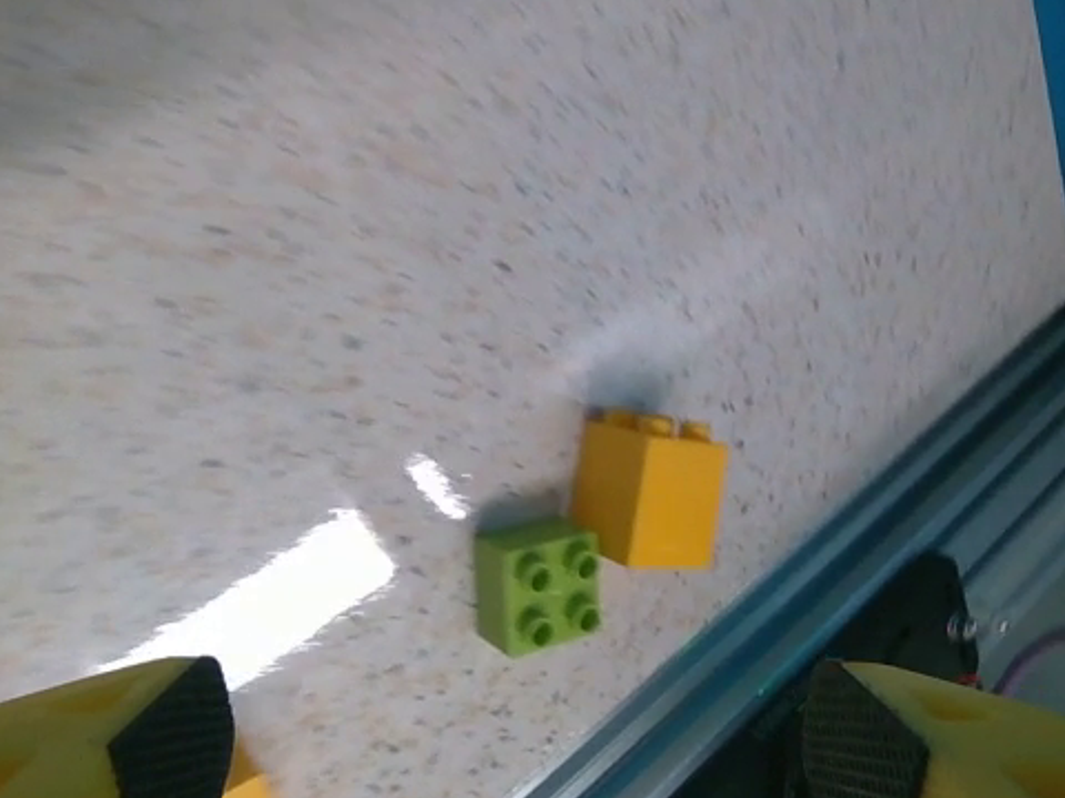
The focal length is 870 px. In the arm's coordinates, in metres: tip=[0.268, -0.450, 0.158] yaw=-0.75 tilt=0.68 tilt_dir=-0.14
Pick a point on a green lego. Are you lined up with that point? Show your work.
Green lego: at (538, 570)
Where the gripper would land if it went straight down: (201, 477)
Offset right in the image ≈ 0.084 m
Offset up in the image ≈ -0.031 m
Image right, in the arm's axes = (cos(yaw), sin(yaw)) = (cos(-0.75), sin(-0.75)) = (0.732, -0.682)
Image up, in the arm's axes = (-sin(yaw), cos(yaw)) = (0.682, 0.732)
Move = offset right * image right + offset up * image up = 0.084 * (0.732, -0.682) + (-0.031) * (0.682, 0.732) = (0.040, -0.080) m
Goal = tip + move = (0.268, -0.450) + (0.040, -0.080) = (0.308, -0.530) m
Length of the move = sqrt(0.040^2 + (-0.080)^2) = 0.089 m
Lined up (within 0.02 m)? 0.089 >= 0.02, so no
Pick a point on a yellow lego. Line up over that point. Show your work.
Yellow lego: at (651, 475)
Where the gripper would land if it went straight down: (201, 477)
Offset right in the image ≈ 0.116 m
Offset up in the image ≈ -0.007 m
Image right, in the arm's axes = (cos(yaw), sin(yaw)) = (cos(-0.75), sin(-0.75)) = (0.732, -0.682)
Image up, in the arm's axes = (-sin(yaw), cos(yaw)) = (0.682, 0.732)
Move = offset right * image right + offset up * image up = 0.116 * (0.732, -0.682) + (-0.007) * (0.682, 0.732) = (0.080, -0.084) m
Goal = tip + move = (0.268, -0.450) + (0.080, -0.084) = (0.348, -0.534) m
Length of the move = sqrt(0.080^2 + (-0.084)^2) = 0.116 m
Already lined up (within 0.02 m)? 0.116 >= 0.02, so no
